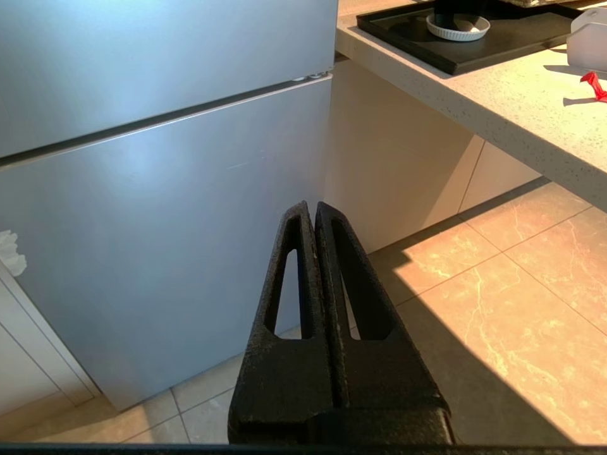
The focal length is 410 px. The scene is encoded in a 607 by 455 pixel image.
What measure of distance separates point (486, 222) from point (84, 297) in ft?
4.65

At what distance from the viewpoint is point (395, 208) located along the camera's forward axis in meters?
1.27

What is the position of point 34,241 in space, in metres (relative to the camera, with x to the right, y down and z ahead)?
(-0.436, 0.023, 0.634)

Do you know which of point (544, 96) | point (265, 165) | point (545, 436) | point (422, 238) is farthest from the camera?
point (422, 238)

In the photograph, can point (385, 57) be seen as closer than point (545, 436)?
Yes

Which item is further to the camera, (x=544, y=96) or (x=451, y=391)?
(x=451, y=391)

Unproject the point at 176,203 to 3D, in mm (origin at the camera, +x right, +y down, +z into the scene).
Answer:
(-232, -45, 732)

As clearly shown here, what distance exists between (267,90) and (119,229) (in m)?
0.36

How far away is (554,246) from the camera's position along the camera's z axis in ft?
5.04

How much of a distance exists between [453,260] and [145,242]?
1.11m

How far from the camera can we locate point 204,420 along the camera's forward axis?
3.553 feet

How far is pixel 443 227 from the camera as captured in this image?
62.75 inches

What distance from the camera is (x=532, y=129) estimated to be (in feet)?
1.65

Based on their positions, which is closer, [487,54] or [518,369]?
[487,54]

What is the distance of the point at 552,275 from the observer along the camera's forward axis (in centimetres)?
145.2

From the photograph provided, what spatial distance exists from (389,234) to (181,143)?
2.774 ft

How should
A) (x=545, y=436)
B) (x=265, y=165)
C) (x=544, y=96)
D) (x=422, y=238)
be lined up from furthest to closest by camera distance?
(x=422, y=238) > (x=545, y=436) > (x=265, y=165) > (x=544, y=96)

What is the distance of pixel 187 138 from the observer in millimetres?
663

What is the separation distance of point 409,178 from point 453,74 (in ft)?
1.97

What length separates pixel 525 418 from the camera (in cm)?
111.8

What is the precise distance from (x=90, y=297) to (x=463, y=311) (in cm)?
109.4

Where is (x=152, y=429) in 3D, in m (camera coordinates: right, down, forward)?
(-0.404, 0.538, 1.063)

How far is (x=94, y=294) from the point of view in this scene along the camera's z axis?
30.21 inches
